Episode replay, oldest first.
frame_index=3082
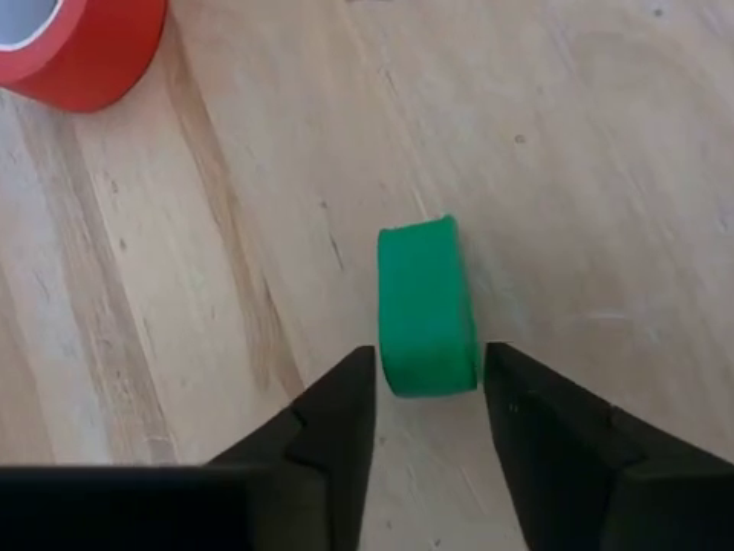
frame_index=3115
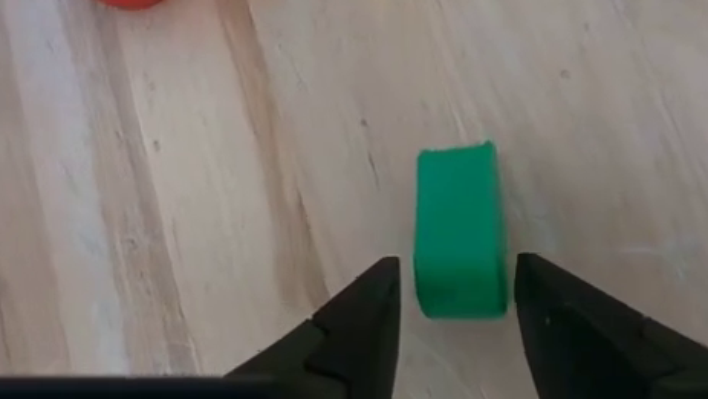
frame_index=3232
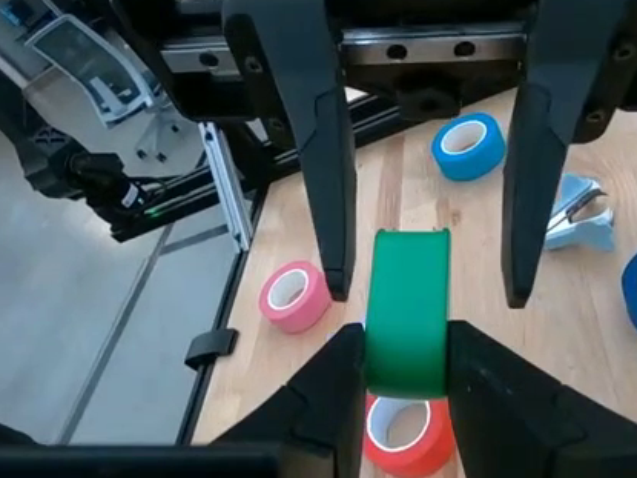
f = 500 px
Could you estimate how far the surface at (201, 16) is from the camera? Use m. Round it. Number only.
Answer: 0.16
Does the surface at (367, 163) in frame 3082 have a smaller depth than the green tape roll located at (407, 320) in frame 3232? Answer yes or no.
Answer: No
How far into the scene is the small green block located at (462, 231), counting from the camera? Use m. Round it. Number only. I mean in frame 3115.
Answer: 0.10
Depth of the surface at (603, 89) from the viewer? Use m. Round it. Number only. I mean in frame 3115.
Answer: 0.11
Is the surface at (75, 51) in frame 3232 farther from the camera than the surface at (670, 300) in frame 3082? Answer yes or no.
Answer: Yes
